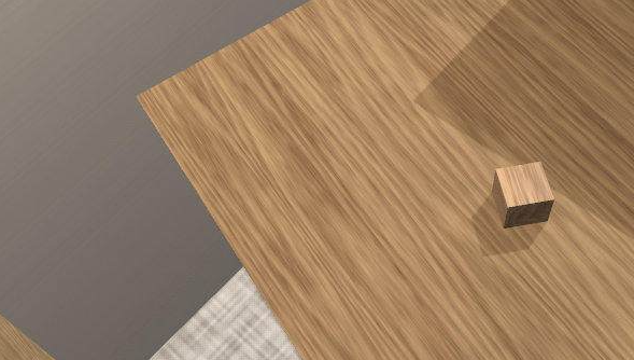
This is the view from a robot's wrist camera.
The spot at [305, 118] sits 0.503m from the camera.
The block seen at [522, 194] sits 0.429m from the camera.
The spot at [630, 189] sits 0.452m from the camera.
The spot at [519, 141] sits 0.477m from the camera.
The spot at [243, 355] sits 0.425m from the camera.
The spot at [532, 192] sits 0.429m from the camera.
